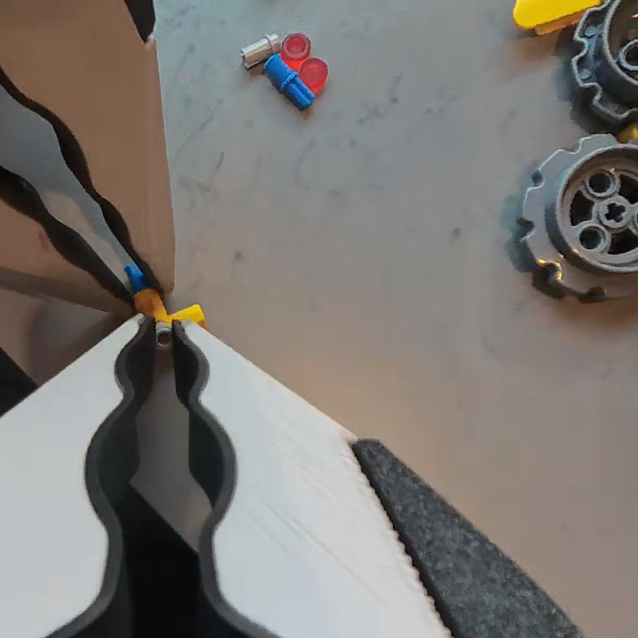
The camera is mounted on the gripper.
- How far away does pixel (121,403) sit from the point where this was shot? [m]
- 0.099 m
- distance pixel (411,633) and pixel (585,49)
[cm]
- 15.9 cm
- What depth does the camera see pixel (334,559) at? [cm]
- 7.7 cm
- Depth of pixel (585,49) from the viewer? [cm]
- 18.3 cm
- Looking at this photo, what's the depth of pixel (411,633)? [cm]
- 7.0 cm
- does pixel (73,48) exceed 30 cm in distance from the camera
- nope
